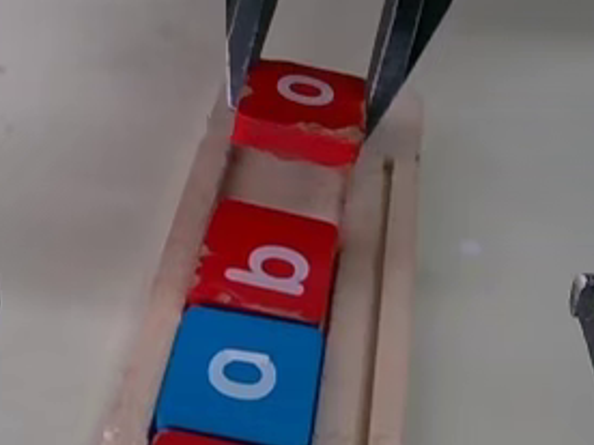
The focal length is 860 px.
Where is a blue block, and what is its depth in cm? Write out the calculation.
Location: (239, 379)
Edge pixels: (168, 365), (316, 391)
Apparent span = √((316 - 168)² + (391 - 365)²) = 150 px
Real span ≈ 3.1 cm
Distance from the camera = focal length × real span / apparent span = 860 × 3.1 / 150 = 17.8 cm
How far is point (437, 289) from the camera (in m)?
0.21
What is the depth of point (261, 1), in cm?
22.2
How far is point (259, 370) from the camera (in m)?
0.18
